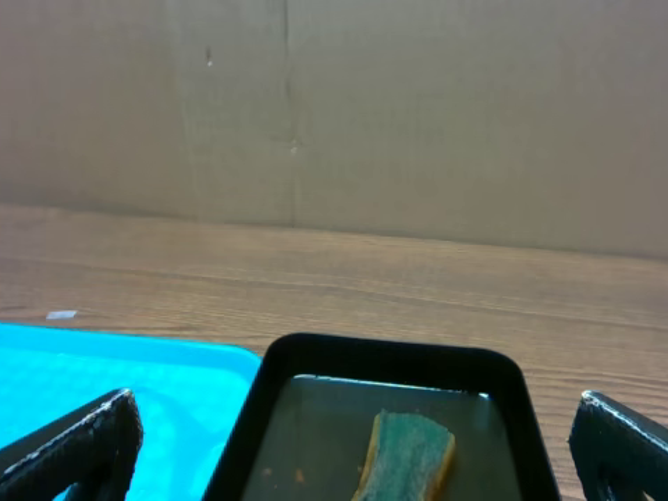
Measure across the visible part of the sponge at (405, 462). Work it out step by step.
True size ≈ 4.6 cm
Opposite edges: (368, 452), (445, 474)
Apparent size = sqrt((445 - 368)^2 + (474 - 452)^2) = 80 px
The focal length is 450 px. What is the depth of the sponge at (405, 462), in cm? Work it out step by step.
Distance = focal length * true size / apparent size = 450 * 4.6 / 80 = 25.9 cm
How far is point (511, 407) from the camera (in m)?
0.323
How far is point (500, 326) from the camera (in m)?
0.447
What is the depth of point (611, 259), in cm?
59.4
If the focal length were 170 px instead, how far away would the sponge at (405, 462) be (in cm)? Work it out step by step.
Distance = focal length * true size / apparent size = 170 * 4.6 / 80 = 9.8 cm
